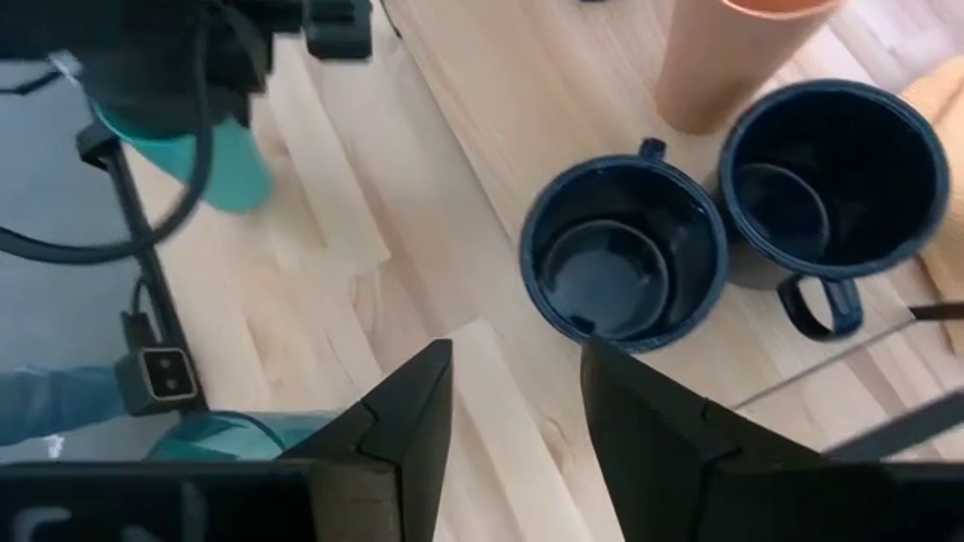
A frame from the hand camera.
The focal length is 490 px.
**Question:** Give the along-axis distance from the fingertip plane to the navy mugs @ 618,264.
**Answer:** 8.8 in.

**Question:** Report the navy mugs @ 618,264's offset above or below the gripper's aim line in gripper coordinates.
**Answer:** Down 2.2 in.

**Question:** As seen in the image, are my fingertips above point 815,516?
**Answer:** Yes.

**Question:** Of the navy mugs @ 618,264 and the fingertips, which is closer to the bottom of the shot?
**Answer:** The fingertips.

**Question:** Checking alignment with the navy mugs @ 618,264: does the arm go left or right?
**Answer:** Right.

